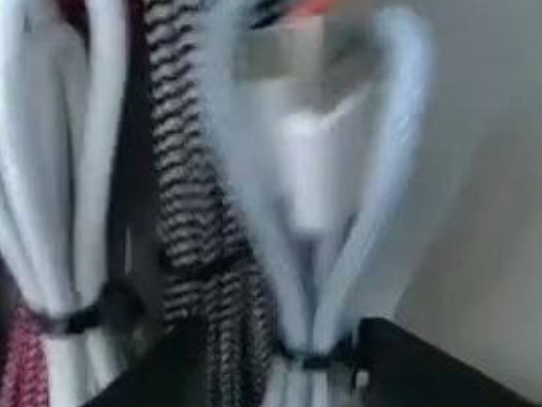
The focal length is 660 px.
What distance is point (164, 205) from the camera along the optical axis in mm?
105

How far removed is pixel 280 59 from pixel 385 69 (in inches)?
0.58

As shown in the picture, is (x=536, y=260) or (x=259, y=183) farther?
(x=536, y=260)

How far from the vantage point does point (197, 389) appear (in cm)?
8.5

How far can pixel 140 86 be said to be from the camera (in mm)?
102

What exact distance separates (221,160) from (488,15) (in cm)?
4.9

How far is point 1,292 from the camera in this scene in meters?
0.12

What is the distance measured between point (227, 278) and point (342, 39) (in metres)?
0.04

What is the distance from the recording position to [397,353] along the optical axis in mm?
92

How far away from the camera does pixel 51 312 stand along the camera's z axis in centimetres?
10.1

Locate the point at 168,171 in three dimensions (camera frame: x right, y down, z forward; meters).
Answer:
(-0.016, -0.005, 0.103)

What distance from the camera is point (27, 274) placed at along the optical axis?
3.90 inches

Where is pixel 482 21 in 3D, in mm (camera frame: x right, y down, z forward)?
(33, -29, 108)

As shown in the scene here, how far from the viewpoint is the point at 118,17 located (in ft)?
0.29

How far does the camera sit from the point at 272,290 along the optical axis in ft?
0.37

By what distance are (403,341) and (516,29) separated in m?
0.05

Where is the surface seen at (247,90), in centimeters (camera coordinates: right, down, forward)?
(-0.4, -1.6, 9.4)

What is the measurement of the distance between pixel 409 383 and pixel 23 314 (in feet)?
0.21

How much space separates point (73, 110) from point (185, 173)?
19mm

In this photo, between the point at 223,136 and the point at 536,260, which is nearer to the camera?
the point at 223,136

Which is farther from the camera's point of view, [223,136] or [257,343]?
[257,343]
